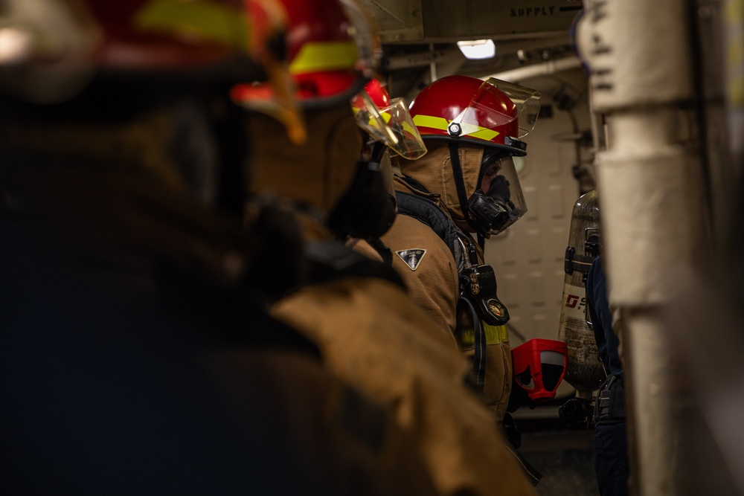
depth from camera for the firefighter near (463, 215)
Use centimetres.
305.1 centimetres
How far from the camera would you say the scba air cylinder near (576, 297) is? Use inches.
122.8 inches
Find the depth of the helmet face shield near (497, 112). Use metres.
3.090 metres
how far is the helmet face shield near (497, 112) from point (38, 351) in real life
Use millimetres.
1758 millimetres
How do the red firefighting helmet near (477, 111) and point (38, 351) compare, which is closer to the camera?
point (38, 351)
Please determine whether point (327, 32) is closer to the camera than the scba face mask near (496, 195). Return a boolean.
true
